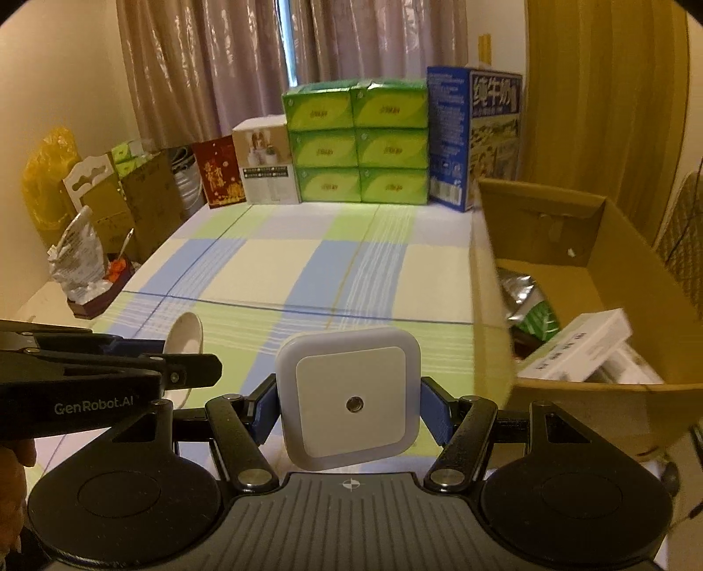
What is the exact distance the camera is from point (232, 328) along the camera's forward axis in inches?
16.40

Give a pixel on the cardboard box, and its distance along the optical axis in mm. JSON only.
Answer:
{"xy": [571, 387], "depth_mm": 158}

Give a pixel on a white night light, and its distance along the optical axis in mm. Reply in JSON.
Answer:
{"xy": [349, 395], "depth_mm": 120}

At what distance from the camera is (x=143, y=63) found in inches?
48.14

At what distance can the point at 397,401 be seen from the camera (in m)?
0.124

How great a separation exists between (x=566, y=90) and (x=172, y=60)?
5.886 ft

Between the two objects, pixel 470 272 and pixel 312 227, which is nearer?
pixel 470 272

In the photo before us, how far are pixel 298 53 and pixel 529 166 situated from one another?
114.5 centimetres

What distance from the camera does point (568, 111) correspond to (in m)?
0.515

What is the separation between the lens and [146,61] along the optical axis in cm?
121.2

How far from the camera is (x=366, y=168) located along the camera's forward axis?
1.953 ft

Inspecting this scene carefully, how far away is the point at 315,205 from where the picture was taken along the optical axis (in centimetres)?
66.1

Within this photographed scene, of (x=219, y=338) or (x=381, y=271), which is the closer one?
(x=219, y=338)

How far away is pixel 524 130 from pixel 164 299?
78.8 centimetres

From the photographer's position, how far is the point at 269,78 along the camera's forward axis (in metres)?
1.265

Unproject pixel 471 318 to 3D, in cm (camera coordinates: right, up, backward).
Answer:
(15.0, -1.7, -39.0)

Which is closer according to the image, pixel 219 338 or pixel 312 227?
pixel 219 338

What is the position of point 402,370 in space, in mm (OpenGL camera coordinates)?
(20, -25, -123)

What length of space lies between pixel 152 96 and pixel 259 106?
0.730 metres
